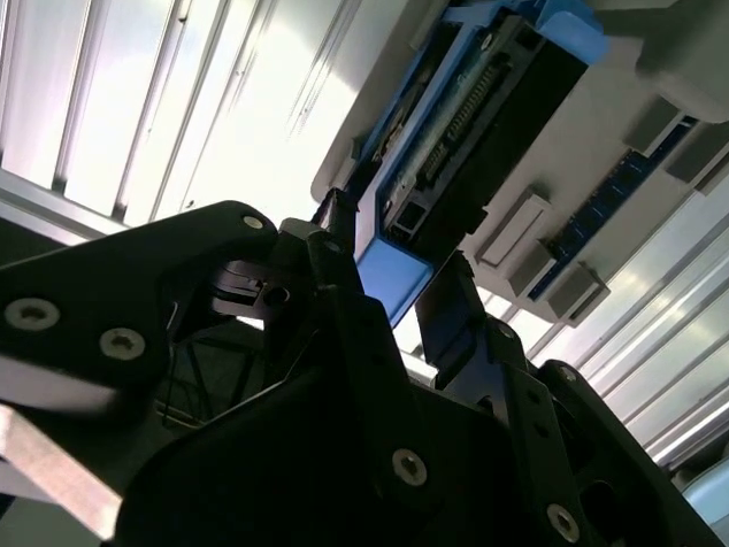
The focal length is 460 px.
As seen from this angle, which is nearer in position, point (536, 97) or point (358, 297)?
point (358, 297)

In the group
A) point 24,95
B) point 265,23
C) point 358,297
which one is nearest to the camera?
point 358,297

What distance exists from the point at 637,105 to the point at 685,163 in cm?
4.6

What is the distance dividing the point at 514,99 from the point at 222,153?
0.213 m

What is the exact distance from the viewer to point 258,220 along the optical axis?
108 millimetres

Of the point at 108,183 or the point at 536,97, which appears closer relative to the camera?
the point at 536,97

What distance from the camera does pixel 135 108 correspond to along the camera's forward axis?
272 mm

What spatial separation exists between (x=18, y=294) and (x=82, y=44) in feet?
0.848

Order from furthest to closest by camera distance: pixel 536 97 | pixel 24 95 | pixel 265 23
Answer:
1. pixel 24 95
2. pixel 265 23
3. pixel 536 97

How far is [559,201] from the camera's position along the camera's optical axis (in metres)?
0.287

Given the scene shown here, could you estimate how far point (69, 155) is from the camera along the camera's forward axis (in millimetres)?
287

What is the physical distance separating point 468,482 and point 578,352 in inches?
12.81

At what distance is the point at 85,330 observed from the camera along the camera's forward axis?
0.063m

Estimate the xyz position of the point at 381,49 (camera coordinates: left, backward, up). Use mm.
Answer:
(-9, -253, 125)

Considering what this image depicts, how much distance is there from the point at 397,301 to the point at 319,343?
0.055m

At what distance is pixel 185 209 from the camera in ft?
1.002

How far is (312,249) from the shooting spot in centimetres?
11.1

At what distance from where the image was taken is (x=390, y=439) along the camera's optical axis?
0.066 meters

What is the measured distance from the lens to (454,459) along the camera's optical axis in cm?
7.8

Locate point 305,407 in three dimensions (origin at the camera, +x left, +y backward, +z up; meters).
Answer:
(0.010, -0.076, -0.022)

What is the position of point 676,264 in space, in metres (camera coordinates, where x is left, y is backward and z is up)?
(-0.221, -0.321, 0.006)
